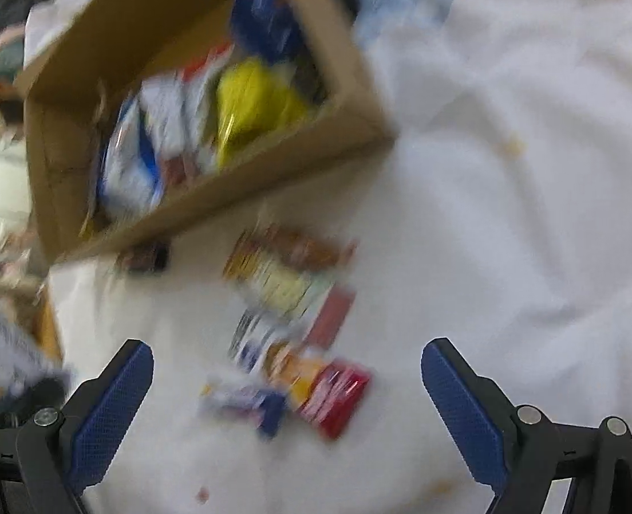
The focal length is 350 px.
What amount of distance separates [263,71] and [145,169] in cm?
13.2

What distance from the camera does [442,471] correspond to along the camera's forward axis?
14.9 cm

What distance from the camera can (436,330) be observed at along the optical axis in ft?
0.544

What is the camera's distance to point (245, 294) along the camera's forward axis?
0.229m

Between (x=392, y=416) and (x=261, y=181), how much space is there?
0.145 metres

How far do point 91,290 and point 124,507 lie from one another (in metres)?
0.262

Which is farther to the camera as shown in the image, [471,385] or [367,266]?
[367,266]

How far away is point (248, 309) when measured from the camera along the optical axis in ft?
0.740

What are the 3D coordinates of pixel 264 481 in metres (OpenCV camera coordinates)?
(-0.031, 0.150, 0.200)

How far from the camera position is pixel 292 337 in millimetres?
202

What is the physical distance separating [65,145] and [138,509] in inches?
15.22

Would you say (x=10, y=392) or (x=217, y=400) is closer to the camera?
(x=10, y=392)

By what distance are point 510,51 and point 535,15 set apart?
36 millimetres

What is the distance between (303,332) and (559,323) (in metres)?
0.139

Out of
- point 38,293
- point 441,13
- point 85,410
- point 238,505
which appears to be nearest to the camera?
point 85,410

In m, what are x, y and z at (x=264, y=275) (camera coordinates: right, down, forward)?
(-0.032, 0.012, 0.219)

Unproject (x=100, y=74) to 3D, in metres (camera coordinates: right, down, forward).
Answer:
(-0.205, -0.176, 0.261)

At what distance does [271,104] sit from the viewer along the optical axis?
16.6cm

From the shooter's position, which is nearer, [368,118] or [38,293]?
[368,118]

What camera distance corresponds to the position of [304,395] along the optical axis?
0.182 metres

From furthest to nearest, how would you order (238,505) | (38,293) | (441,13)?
(38,293) → (238,505) → (441,13)

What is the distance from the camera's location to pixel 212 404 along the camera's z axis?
22.9 cm

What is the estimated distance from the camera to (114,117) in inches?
11.84
